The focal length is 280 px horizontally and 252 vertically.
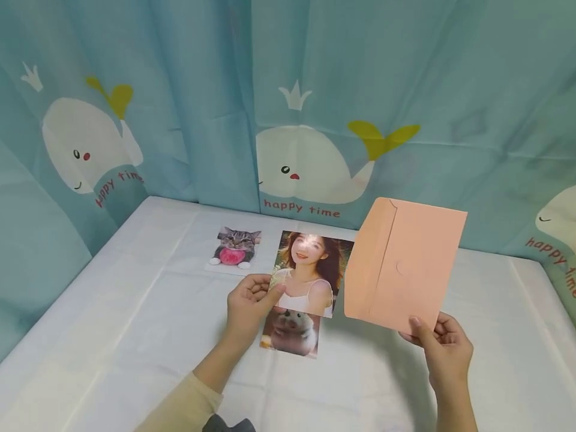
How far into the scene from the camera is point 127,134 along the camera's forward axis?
612 millimetres

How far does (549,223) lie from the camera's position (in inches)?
23.71

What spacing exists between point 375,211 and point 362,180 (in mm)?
155

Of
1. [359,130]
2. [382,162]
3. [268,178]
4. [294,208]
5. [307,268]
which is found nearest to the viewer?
[307,268]

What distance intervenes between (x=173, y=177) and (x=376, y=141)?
1.540 ft

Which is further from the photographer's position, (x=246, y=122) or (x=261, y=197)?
(x=261, y=197)

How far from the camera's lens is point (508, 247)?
2.151 feet

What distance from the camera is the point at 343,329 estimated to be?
0.526 m

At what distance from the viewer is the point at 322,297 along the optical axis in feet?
1.357

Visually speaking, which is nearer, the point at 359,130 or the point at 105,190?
the point at 359,130

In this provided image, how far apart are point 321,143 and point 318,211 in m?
0.204

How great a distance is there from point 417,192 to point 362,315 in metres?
0.296

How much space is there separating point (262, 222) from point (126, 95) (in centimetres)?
40.2

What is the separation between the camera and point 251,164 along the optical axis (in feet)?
1.957

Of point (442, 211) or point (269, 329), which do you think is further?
point (269, 329)

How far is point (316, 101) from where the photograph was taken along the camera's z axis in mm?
447

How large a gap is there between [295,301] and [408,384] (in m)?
0.261

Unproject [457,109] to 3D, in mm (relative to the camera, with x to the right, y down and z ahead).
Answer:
(256, -179, 425)

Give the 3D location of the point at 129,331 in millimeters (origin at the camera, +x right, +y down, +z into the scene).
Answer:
(-278, 225, 499)

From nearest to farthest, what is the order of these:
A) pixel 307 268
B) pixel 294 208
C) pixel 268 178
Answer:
pixel 307 268, pixel 268 178, pixel 294 208

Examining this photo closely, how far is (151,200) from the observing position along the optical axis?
74.8 centimetres

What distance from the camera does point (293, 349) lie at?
1.629ft

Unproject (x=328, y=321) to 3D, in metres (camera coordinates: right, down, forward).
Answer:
(0.077, 0.221, 0.536)
